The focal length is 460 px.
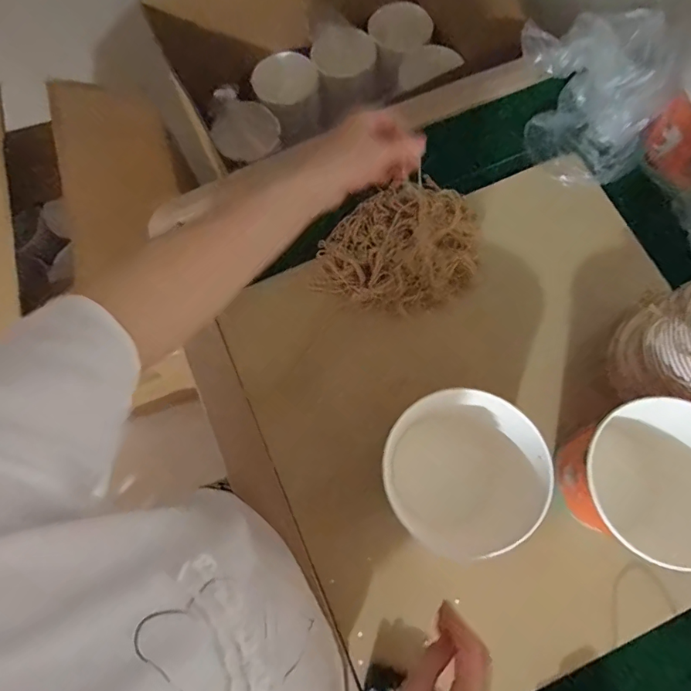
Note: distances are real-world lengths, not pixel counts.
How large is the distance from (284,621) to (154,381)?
2.834 feet

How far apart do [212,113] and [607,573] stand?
113.9 centimetres

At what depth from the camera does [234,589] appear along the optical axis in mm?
291

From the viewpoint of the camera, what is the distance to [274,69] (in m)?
1.128

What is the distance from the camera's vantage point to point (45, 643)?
0.590 ft

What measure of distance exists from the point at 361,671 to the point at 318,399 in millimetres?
323

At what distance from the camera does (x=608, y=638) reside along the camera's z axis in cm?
53.2

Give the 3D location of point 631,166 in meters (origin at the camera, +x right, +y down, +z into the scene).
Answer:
(0.416, -0.260, 0.668)

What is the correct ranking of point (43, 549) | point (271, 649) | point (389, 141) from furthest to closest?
point (389, 141), point (271, 649), point (43, 549)

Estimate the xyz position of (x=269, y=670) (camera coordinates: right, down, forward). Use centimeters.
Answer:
(-4.6, 19.5, 27.7)

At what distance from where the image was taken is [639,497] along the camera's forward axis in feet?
1.812

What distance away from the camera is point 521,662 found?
52.7cm

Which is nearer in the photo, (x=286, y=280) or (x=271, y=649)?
(x=271, y=649)

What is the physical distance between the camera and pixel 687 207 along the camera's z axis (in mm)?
650

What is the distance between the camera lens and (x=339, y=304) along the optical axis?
0.633 meters

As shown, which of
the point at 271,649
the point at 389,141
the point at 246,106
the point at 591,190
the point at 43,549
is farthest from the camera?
the point at 246,106

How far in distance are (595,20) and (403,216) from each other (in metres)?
0.462

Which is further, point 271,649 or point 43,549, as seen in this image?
point 271,649

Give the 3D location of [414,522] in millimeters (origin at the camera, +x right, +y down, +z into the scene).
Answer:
(79, 202, 525)

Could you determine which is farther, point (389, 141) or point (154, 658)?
point (389, 141)

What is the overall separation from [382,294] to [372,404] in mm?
154

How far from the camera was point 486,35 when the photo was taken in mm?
1153

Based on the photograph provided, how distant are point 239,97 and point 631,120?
30.28 inches
